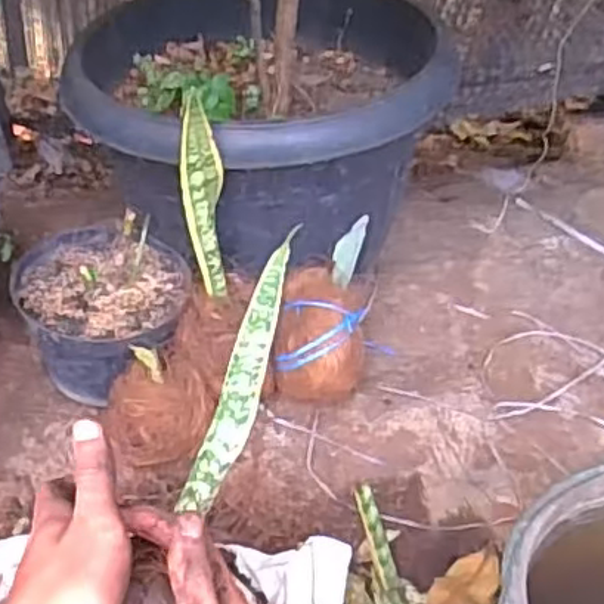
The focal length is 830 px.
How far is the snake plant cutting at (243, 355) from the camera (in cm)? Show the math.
Edge pixels: (297, 228), (196, 513)
Physical span: about 17.5 cm
Span in pixels = sqrt((297 - 196)^2 + (513 - 228)^2) = 302 px
Distance = focal length * physical span / span in pixels = 830 * 17.5 / 302 = 48.1 cm
